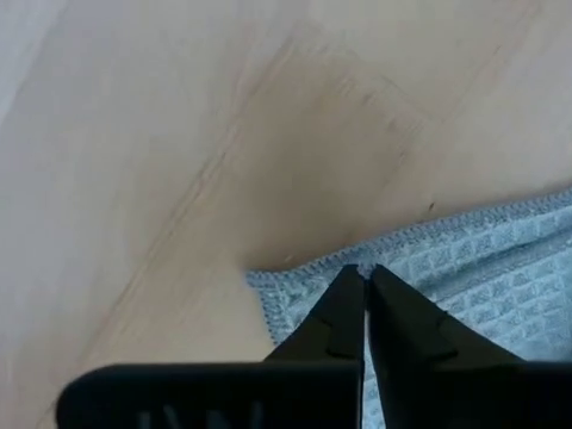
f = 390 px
[INFO] pixel <477, 261> depth value: 4.4 in
[INFO] pixel <555, 155> depth from viewpoint: 4.1 in
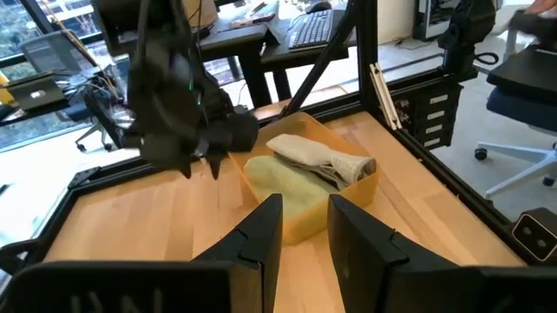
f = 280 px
[INFO] pixel <8, 110> depth value: 63.1 in
[INFO] pixel <30, 177> depth from viewpoint: 102.5 in
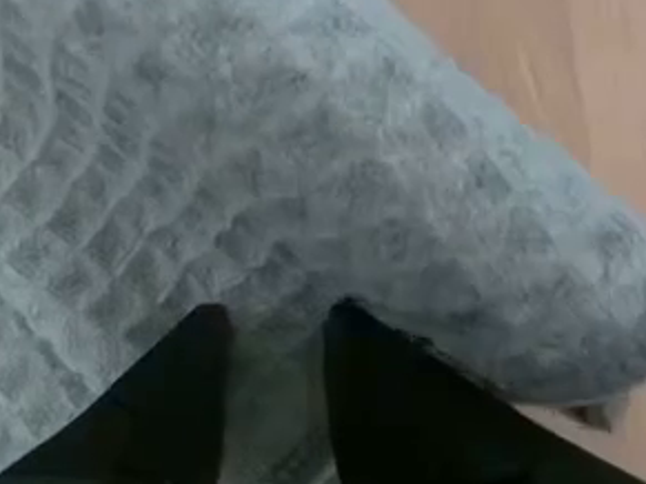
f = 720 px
[INFO] pixel <303, 140> depth value: 3.8 in
[INFO] pixel <278, 343> depth from viewpoint: 4.3 in
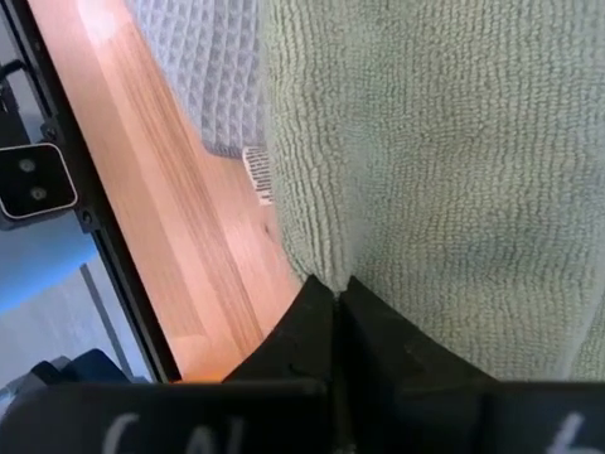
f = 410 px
[INFO] pixel <238, 334> depth value: 9.3 in
[INFO] pixel <364, 275> depth from viewpoint: 4.5 in
